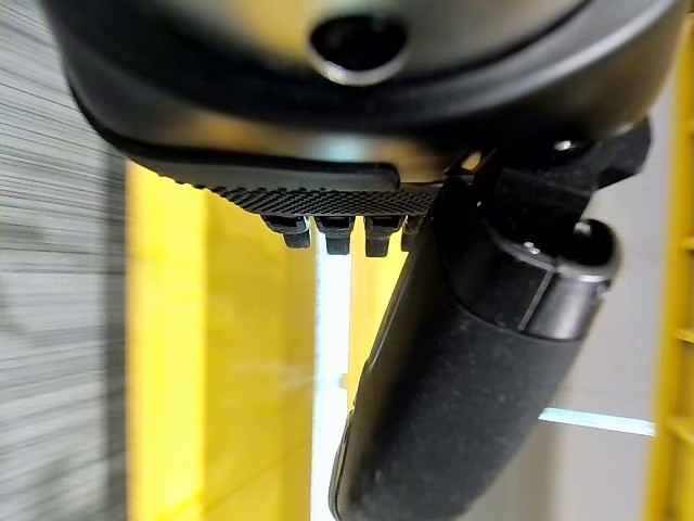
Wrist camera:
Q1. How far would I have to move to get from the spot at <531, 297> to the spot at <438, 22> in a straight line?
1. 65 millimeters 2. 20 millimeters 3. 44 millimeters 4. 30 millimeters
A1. 3.

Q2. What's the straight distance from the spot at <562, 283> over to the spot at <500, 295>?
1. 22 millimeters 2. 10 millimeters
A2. 2.

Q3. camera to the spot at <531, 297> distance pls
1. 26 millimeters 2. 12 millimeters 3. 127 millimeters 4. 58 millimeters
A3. 4.

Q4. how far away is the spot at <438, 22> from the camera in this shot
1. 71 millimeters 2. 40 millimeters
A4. 2.

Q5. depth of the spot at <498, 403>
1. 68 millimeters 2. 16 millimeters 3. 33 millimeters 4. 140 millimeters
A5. 1.

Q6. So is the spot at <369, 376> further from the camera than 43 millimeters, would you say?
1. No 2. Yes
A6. 2.

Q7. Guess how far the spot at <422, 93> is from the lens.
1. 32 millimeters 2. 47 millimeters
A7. 2.

